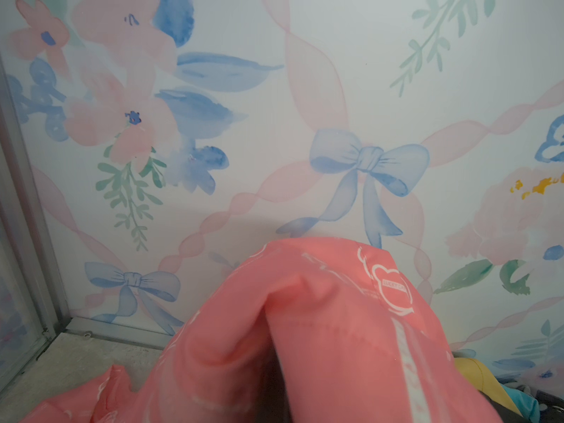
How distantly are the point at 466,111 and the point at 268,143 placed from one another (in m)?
0.221

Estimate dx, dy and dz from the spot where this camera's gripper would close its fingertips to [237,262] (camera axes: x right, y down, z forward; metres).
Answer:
(-0.070, 0.019, 0.266)

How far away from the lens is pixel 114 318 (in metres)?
0.429

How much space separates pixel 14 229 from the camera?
1.016 feet

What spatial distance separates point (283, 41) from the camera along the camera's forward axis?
0.757 feet

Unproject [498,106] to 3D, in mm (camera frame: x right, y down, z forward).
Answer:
(235, -106, 244)

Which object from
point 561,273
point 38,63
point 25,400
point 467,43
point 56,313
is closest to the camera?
point 467,43

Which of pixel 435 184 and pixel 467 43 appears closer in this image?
pixel 467 43

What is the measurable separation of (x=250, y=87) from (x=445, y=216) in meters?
0.289

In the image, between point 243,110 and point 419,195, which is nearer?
point 243,110

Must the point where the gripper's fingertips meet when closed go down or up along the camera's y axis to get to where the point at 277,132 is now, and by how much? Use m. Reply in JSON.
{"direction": "up", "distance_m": 0.136}

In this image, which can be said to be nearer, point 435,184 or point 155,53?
point 155,53

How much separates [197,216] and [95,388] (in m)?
0.257

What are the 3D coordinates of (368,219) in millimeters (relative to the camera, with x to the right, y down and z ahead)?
(119, 11, 315)

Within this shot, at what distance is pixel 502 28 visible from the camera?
21.5 centimetres

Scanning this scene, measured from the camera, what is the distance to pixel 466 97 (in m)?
0.243

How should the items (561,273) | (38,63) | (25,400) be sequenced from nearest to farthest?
(38,63)
(25,400)
(561,273)

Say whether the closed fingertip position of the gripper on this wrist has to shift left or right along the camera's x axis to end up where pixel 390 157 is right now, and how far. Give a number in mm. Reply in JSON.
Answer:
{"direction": "right", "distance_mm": 125}

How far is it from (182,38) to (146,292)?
34.5cm

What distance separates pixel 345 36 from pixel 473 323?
0.475 m

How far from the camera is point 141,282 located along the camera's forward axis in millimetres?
387

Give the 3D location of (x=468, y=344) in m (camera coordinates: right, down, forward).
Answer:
(0.354, 0.235, 0.424)

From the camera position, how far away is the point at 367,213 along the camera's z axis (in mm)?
311

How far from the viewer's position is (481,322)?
0.397 metres

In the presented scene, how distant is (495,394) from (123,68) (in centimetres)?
69.3

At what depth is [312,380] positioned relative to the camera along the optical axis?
0.070 metres

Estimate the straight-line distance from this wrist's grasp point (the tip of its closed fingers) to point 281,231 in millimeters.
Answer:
239
